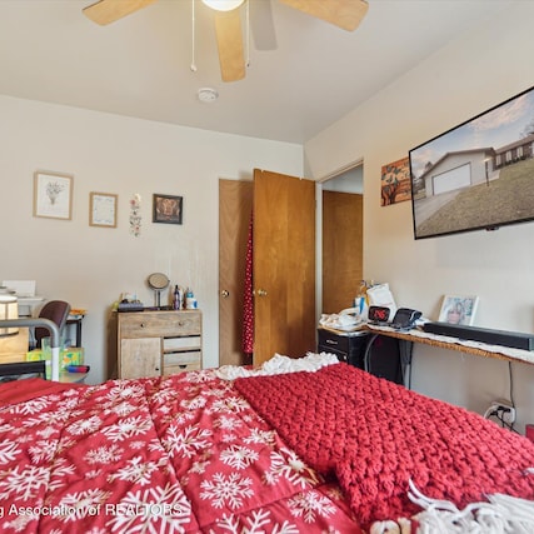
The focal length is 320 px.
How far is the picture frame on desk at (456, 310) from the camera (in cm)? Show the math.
Endpoints: (439, 310), (476, 310)
Actual size ≈ 23.1 cm
Size in pixels = 476 − 439 = 37 px
Depth = focal length × actual size ÷ size in pixels = 320 × 23.1 ÷ 37 = 199.8 cm
